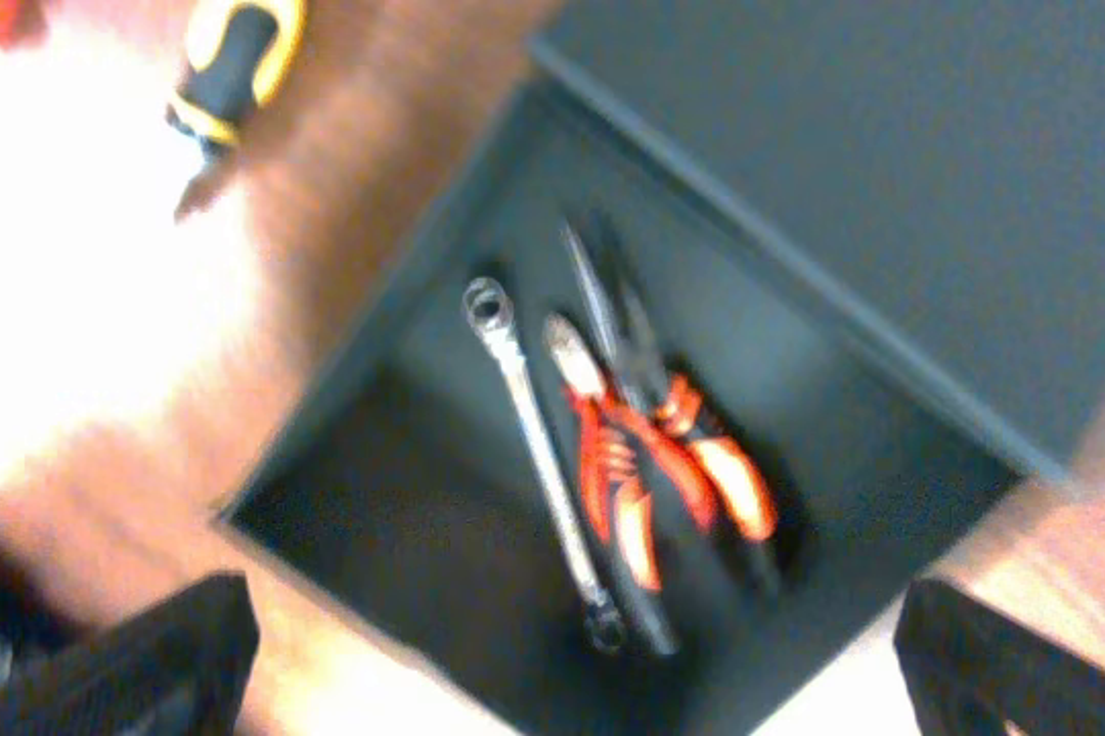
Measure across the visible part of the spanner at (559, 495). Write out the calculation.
Actual size: about 17.5 cm
Edges: (476, 278), (619, 648)
Size in pixels = sqrt((619 - 476)^2 + (648 - 278)^2) = 397 px
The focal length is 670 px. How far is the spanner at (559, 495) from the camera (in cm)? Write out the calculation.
Depth = focal length * actual size / size in pixels = 670 * 17.5 / 397 = 29.5 cm
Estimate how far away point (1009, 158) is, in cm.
19.4
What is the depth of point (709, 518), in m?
0.282
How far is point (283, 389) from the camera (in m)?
0.293
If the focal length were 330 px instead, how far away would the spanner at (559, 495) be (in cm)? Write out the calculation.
Depth = focal length * actual size / size in pixels = 330 * 17.5 / 397 = 14.5 cm
